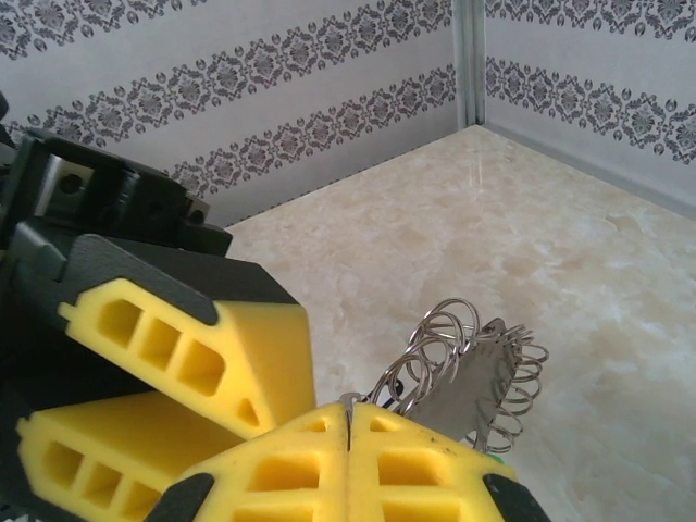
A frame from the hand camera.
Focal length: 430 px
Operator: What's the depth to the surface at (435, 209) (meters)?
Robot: 0.615 m
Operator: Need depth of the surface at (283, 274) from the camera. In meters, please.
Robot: 0.576 m
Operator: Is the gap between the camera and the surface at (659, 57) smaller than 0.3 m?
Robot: No
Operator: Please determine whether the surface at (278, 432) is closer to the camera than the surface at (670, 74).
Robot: Yes
